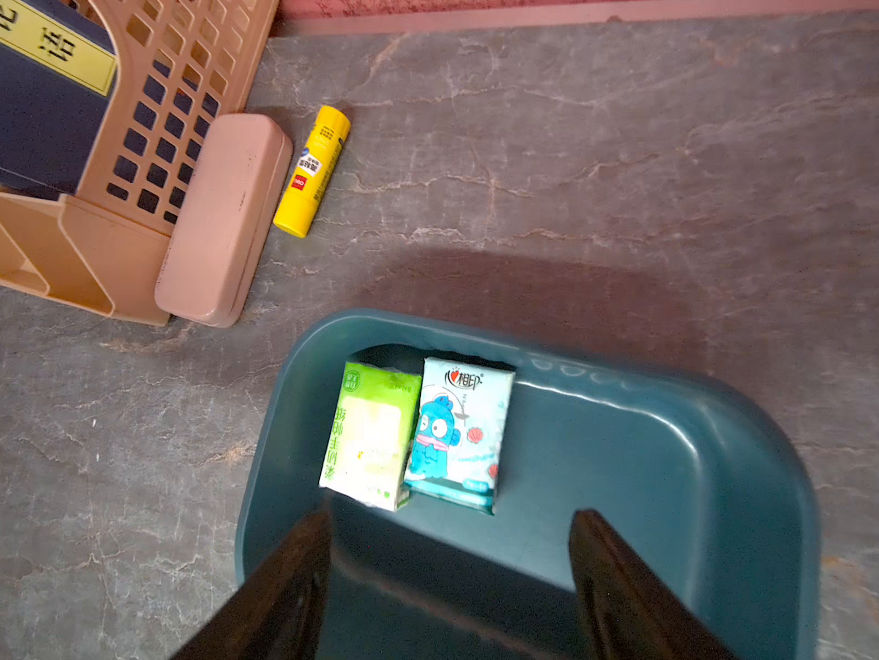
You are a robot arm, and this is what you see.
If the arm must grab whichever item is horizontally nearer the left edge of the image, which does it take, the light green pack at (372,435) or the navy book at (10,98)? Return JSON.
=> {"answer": "the navy book"}
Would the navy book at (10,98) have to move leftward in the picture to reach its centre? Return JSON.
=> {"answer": "no"}
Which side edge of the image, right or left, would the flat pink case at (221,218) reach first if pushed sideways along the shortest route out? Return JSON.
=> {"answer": "left"}
